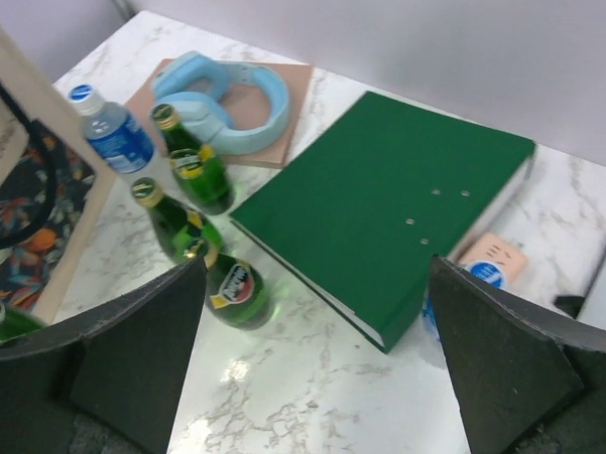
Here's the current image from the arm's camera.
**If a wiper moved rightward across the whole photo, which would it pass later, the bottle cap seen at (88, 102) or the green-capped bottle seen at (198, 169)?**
the green-capped bottle

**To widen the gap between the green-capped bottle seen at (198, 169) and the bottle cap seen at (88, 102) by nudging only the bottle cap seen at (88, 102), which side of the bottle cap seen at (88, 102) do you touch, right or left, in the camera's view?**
right

